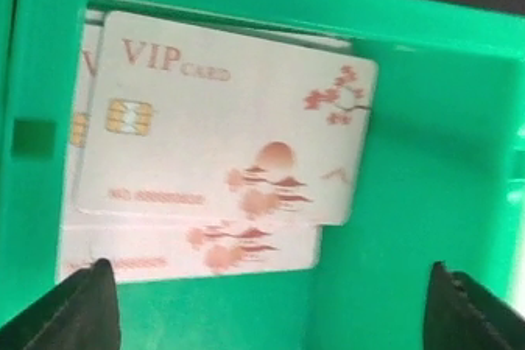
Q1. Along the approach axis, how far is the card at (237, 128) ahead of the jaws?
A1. About 83 mm.

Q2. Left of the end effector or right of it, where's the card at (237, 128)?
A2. Left.

